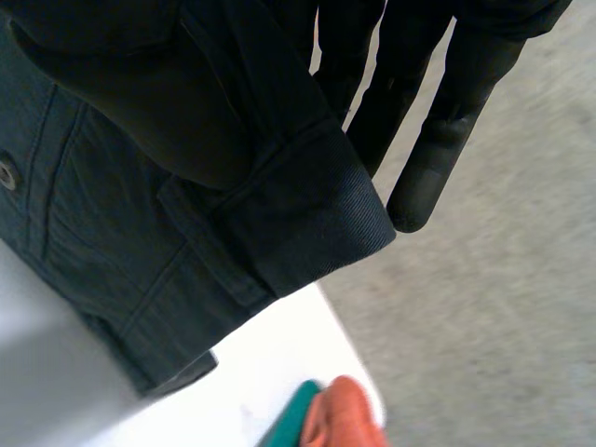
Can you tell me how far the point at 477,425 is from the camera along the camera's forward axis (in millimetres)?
712

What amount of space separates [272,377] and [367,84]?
22.06 inches

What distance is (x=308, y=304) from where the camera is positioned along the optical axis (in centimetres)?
71.6

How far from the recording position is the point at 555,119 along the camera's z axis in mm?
613

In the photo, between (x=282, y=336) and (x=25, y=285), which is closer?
(x=25, y=285)

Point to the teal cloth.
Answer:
(289, 419)

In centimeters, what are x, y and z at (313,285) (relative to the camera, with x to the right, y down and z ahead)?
(4.0, 13.8, 78.4)

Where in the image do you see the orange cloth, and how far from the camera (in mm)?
(340,414), 453 mm

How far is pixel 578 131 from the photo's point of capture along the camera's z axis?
603 mm

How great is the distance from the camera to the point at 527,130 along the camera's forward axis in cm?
63.0

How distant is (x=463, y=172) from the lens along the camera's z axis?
67.5cm

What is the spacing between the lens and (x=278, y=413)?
1.586 ft

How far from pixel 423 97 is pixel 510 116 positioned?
0.15 m

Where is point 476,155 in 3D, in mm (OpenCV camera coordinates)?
(330, -119, 663)

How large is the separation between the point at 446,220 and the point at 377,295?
0.674ft

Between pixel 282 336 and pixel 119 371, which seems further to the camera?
pixel 282 336

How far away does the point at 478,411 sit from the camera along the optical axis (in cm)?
70.8

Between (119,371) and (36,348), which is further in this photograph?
(119,371)

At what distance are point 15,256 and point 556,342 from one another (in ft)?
2.63
